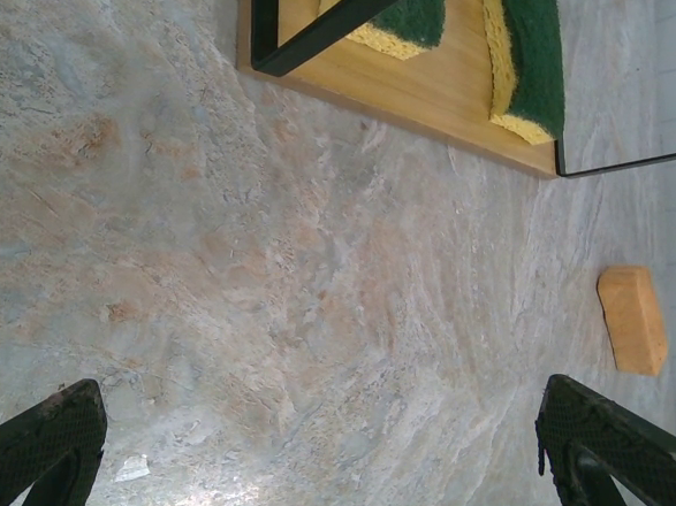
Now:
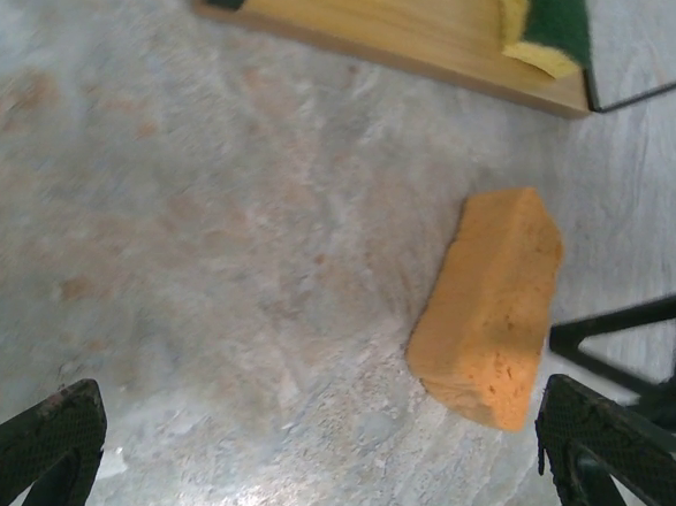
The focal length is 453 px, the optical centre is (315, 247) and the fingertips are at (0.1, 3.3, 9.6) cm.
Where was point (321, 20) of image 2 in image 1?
[344, 84]
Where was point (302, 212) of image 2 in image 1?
[311, 252]
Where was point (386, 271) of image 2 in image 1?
[375, 308]
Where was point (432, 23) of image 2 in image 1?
[434, 91]
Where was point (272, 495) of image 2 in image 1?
[265, 501]
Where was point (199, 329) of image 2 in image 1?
[219, 352]
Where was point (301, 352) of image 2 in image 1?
[300, 376]
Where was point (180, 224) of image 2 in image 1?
[210, 258]
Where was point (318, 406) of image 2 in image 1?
[309, 424]
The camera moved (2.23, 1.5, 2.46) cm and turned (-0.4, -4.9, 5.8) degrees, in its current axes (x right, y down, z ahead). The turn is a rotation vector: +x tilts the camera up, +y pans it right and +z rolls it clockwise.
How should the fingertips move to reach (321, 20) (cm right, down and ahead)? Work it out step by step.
Same point in image 1: (344, 84)
Lens distortion: small
Corrected for the turn = (344, 84) rotated by (0.4, 4.9, -5.8) degrees = (366, 75)
Disparity in y = 75 − 20 = 55 px
Pixels from centre = 75 − 247 = -172 px
Depth = (focal length × move down − pixels from centre × move ahead) / disparity = (453 × 1.5 − (-172) × 2.46) / 55 = (679.5 − (-423.12)) / 55 = 1102.62 / 55 = 20.0 cm
Right of the camera = (x − centre x) × depth / focal length = (321 − 315) × 20.0 / 453 = 0.3 cm
Down from the camera = (y − centre y) × depth / focal length = (20 − 247) × 20.0 / 453 = -10.0 cm
From the fingertips = (right, down, depth) − fingertips = (0.3, -10.0, 20.0) − (0.1, 3.3, 9.6) = (0.2, -13.3, 10.4) cm
Would the fingertips close on that exact spot? no
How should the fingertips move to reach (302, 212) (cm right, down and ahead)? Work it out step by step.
Same point in image 1: (311, 252)
Lens distortion: small
Corrected for the turn = (311, 252) rotated by (0.4, 4.9, -5.8) degrees = (350, 247)
Disparity in x = 350 − 302 = 48 px
Pixels from centre = 350 − 315 = 35 px
Depth = (focal length × move right − pixels from centre × move ahead) / disparity = (453 × 2.23 − 35 × 2.46) / 48 = (1010.19 − 86.1) / 48 = 924.09 / 48 = 19.3 cm
Right of the camera = (x − centre x) × depth / focal length = (302 − 315) × 19.3 / 453 = -0.6 cm
Down from the camera = (y − centre y) × depth / focal length = (212 − 247) × 19.3 / 453 = -1.5 cm
From the fingertips = (right, down, depth) − fingertips = (-0.6, -1.5, 19.3) − (0.1, 3.3, 9.6) = (-0.7, -4.8, 9.7) cm
Would the fingertips close on that exact spot? no
